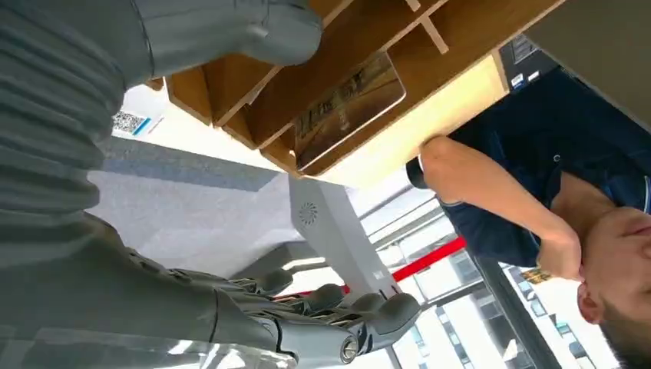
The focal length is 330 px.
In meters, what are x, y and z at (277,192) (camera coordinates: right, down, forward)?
(-0.349, 0.040, 2.408)

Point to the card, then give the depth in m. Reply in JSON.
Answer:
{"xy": [348, 108], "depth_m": 0.146}

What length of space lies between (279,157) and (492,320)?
3.479m

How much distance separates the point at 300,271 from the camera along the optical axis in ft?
11.335

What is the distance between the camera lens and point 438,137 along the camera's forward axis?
572 mm

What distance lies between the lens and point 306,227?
138.7 cm

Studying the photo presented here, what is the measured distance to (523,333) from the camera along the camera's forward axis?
8.022 feet

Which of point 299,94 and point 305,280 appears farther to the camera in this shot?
point 305,280

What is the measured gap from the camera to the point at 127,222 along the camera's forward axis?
6.768ft

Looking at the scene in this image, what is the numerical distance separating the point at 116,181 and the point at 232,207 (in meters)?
0.822

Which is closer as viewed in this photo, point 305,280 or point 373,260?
point 373,260

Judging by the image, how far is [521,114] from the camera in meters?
0.619

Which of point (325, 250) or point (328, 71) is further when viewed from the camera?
point (325, 250)

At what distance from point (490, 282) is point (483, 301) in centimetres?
52.5

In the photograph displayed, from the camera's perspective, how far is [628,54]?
19.6cm

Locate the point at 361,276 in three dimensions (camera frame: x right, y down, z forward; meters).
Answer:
(0.127, 0.320, 1.191)

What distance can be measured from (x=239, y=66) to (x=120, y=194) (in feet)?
6.392

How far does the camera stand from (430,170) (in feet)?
1.869
